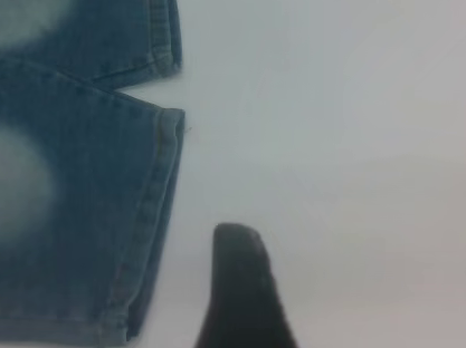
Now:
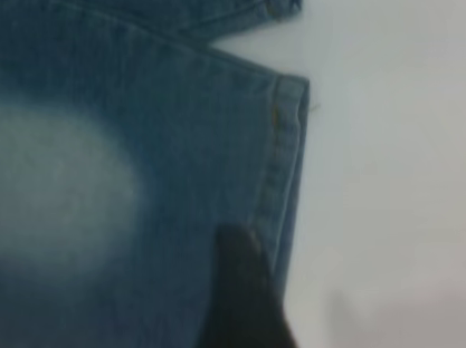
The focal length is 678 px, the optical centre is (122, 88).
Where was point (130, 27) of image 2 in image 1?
[55, 75]
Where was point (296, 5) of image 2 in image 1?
[177, 65]
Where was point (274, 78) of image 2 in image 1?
[159, 110]
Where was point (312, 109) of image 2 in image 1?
[186, 131]
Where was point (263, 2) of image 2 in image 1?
[153, 63]
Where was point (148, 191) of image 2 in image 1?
[60, 183]
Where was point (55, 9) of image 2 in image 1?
out of view
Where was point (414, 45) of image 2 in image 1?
[257, 91]
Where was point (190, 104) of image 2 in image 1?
[97, 126]
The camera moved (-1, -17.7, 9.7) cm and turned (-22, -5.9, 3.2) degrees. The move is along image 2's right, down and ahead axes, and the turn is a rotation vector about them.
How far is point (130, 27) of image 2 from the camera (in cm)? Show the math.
In image 1: (55, 75)
Lens distortion: small
Corrected for the turn = (55, 75) rotated by (22, 5.9, -3.2) degrees = (115, -198)
Shift in y = -198 − 27 = -225 px
Pixels from centre = -198 − 88 = -286 px
Depth = (focal length × move down − pixels from centre × move ahead) / shift = (678 × (-17.7) − (-286) × 9.7) / (-225) = (-12000.6 − (-2774.2)) / (-225) = -9226.4 / (-225) = 41.0 cm
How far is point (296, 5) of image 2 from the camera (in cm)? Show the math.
In image 1: (177, 65)
Lens distortion: small
Corrected for the turn = (177, 65) rotated by (22, 5.9, -3.2) degrees = (248, -221)
Shift in y = -221 − 5 = -226 px
Pixels from centre = -221 − 88 = -309 px
Depth = (focal length × move down − pixels from centre × move ahead) / shift = (678 × (-17.7) − (-309) × 9.7) / (-226) = (-12000.6 − (-2997.3)) / (-226) = -9003.3 / (-226) = 39.8 cm
